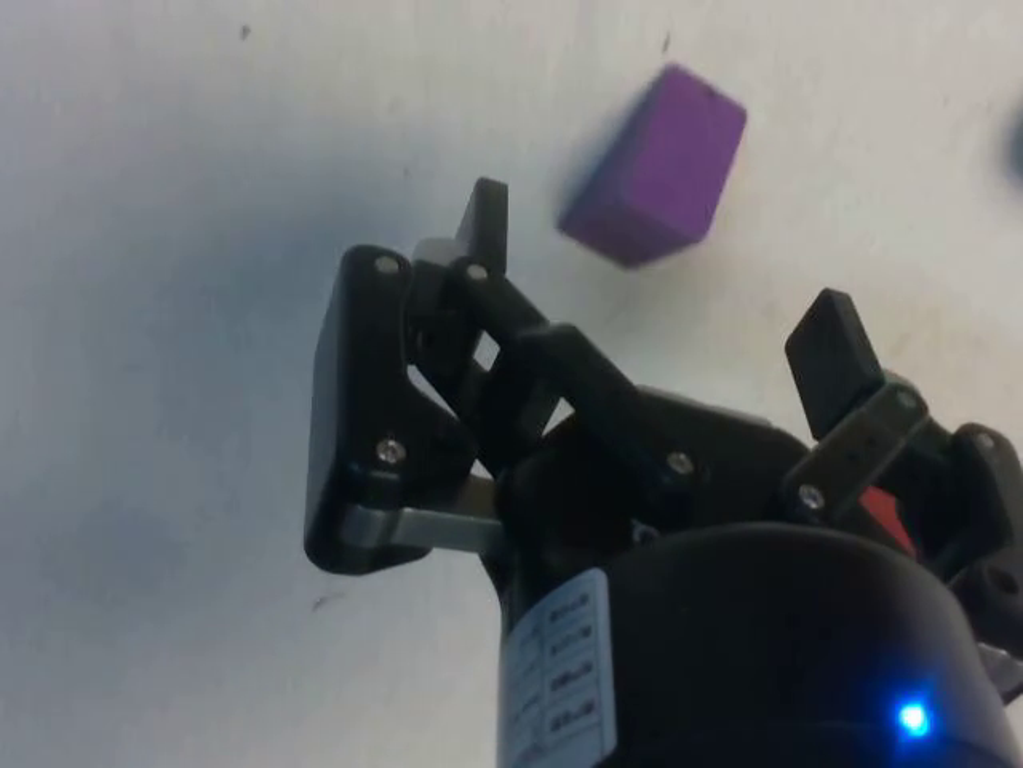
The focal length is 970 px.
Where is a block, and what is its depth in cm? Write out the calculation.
Position in the image: (651, 165)
Edges: (610, 258), (720, 93)
Apparent size = sqrt((720 - 610)**2 + (258 - 93)**2) = 198 px
Real size ~ 5.7 cm
Distance = focal length * real size / apparent size = 970 * 5.7 / 198 = 27.9 cm
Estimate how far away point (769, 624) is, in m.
0.11
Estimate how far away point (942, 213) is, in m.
0.30
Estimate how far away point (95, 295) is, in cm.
30.5
